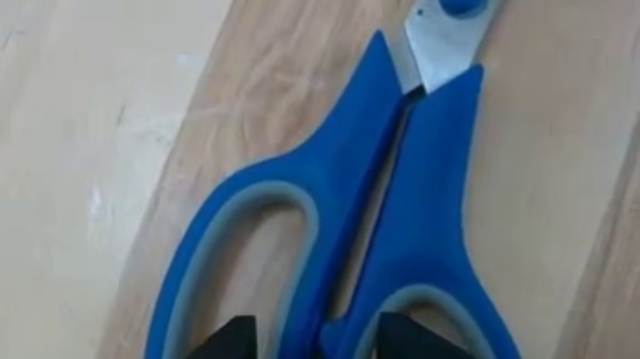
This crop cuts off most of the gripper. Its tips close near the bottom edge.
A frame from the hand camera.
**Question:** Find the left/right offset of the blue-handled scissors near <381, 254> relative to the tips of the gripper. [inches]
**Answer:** Right by 0.5 inches

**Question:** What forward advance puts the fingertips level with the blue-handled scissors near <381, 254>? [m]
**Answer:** Approx. 0.013 metres

